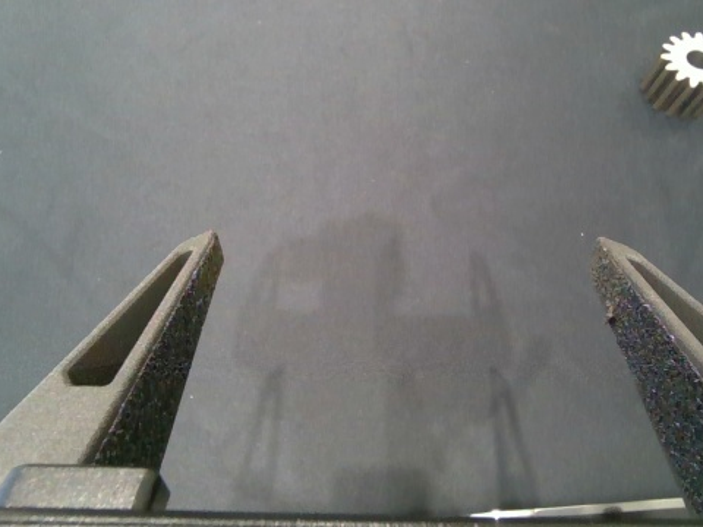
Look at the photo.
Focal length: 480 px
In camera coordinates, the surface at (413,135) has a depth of 27.8 cm.
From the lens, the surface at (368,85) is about 29.3 cm away.
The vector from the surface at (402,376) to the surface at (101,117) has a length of 23.3 cm.
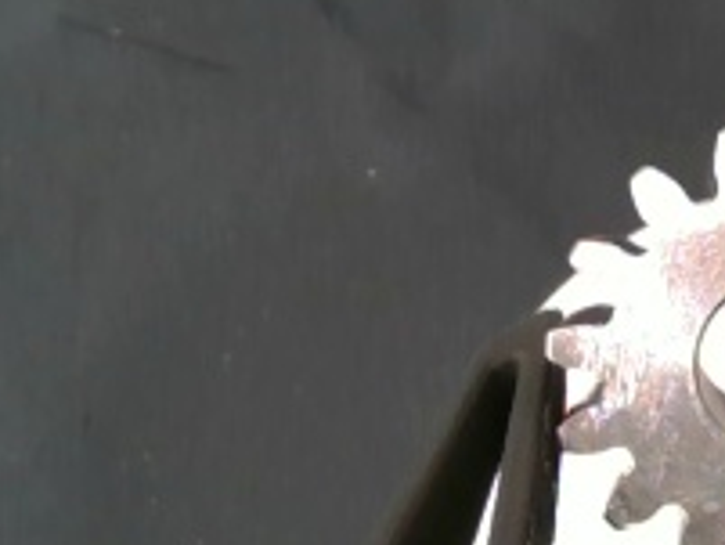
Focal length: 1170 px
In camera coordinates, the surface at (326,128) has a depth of 21.6 cm.
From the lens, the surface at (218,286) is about 21.7 cm away.
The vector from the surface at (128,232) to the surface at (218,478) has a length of 4.6 cm.
